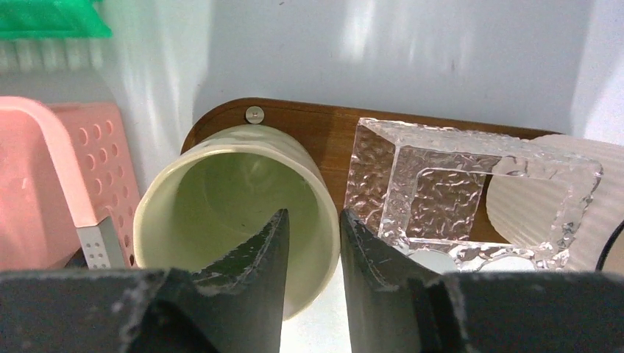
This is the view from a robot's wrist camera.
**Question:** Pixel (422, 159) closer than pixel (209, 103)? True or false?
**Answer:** true

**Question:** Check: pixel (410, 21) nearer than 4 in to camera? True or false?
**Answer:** false

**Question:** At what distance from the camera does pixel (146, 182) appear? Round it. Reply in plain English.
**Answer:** Its depth is about 9 in.

